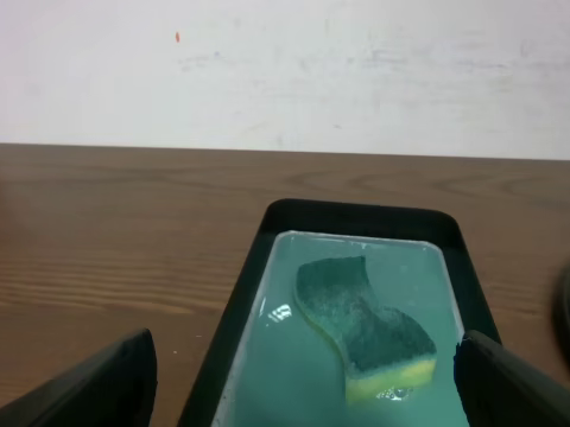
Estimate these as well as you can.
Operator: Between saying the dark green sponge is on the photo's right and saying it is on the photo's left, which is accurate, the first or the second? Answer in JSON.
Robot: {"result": "the first"}
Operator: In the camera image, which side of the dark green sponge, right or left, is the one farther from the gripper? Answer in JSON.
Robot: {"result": "right"}
